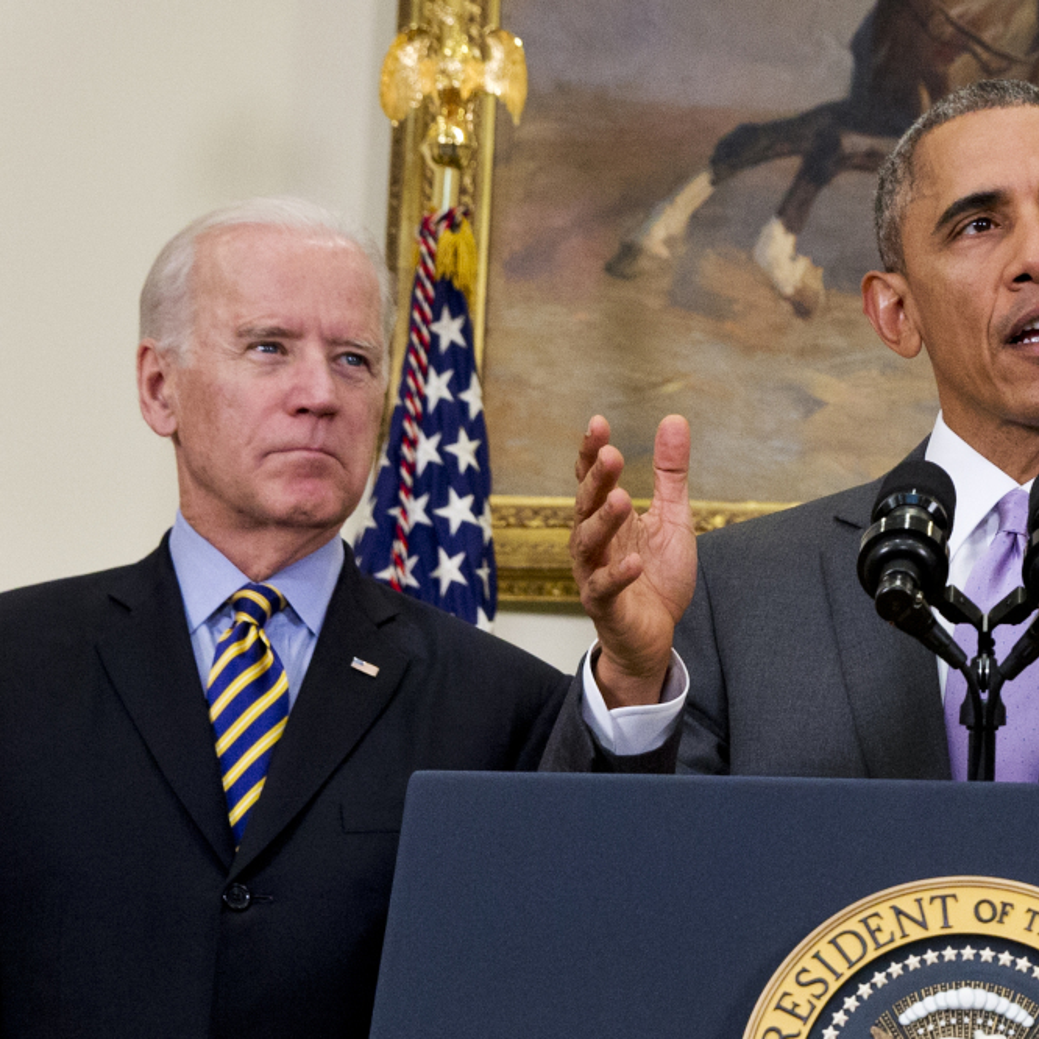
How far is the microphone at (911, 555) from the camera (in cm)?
333.1
